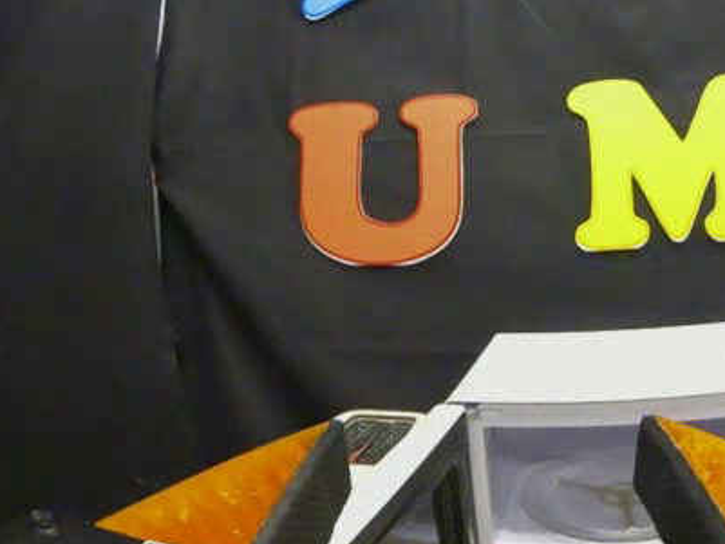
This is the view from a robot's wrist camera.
**What depth would a depth sensor at the camera report for the white microwave located at x=687, y=389 in centimetres?**
40.2 cm

**Out of the white toaster located at x=376, y=436 and pixel x=163, y=100, which is closer in?**
the white toaster located at x=376, y=436

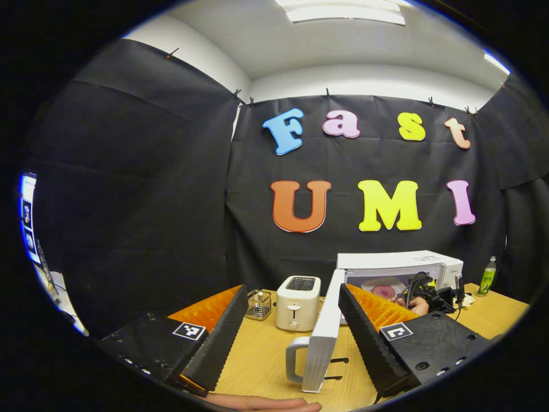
**What depth would a depth sensor at the camera report for the dish located at x=385, y=286 in centimetres?**
37.4 cm

**Out of pixel x=206, y=191 and the white toaster located at x=296, y=303, which is closer in?**
the white toaster located at x=296, y=303

